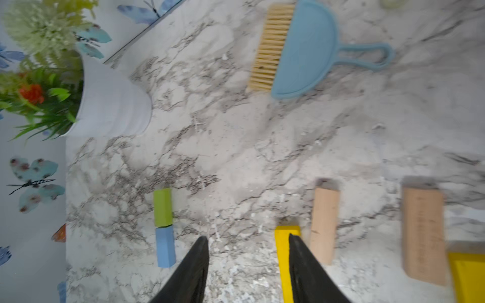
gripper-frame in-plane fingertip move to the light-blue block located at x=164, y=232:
Left: 13.8 centimeters / down: 16.0 centimeters.
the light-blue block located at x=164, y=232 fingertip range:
25.2 centimeters.
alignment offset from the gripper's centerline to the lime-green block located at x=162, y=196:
Left: 14.4 centimeters / down: 11.2 centimeters.
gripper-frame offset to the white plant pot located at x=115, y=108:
Left: 20.5 centimeters / up: 2.3 centimeters / forward: 20.2 centimeters.
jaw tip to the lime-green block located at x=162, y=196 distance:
24.9 centimeters.
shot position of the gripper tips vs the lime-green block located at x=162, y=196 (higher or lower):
Lower.
